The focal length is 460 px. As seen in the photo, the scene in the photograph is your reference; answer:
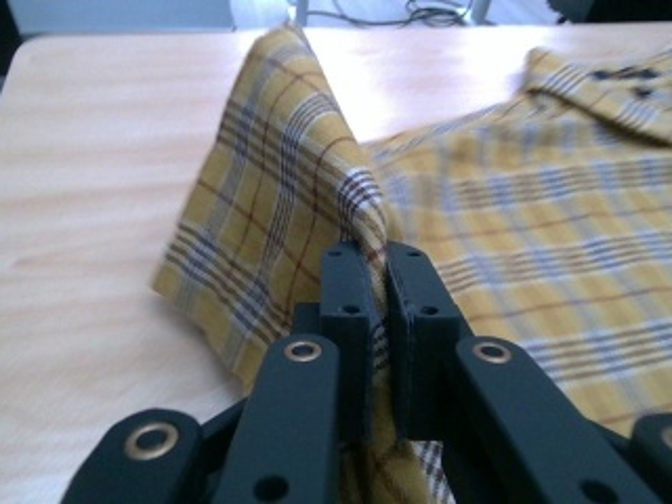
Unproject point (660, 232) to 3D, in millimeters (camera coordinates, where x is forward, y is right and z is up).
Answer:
(228, 163, 10)

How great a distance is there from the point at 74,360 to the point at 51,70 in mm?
213

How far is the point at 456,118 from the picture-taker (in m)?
0.284

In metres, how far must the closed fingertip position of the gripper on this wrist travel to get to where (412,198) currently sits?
0.109

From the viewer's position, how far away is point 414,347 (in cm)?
7.7

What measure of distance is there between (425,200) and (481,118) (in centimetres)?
9.5

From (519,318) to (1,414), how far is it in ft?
0.618

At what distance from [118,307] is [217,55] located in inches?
8.23

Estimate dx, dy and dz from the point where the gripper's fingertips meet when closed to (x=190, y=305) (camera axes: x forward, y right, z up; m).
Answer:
(0.053, -0.062, -0.012)

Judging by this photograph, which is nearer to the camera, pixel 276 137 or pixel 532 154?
pixel 276 137

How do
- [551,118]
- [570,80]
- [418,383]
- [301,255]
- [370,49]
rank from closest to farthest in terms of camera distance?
[418,383] → [301,255] → [551,118] → [570,80] → [370,49]

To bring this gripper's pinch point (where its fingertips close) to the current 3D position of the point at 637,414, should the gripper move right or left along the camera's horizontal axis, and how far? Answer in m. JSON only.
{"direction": "right", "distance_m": 0.099}

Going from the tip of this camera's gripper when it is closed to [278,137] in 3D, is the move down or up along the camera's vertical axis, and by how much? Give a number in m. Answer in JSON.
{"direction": "up", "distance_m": 0.042}

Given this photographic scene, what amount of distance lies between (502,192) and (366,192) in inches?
6.11

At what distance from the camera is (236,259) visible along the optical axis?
6.19 inches

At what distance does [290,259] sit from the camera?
5.30 inches

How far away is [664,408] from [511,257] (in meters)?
0.080

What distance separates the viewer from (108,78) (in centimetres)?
28.2

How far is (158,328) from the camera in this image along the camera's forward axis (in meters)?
0.171

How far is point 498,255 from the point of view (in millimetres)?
210

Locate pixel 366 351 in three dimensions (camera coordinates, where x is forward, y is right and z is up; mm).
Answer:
(77, 5, -17)

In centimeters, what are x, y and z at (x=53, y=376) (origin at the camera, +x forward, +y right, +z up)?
(15.5, -9.7, -4.3)

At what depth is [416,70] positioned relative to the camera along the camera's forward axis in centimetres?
32.5

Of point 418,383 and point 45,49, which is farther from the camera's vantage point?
point 45,49

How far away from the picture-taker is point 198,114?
264 mm

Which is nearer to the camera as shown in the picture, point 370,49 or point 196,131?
point 196,131

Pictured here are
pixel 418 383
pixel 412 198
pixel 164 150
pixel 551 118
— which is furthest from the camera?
pixel 551 118
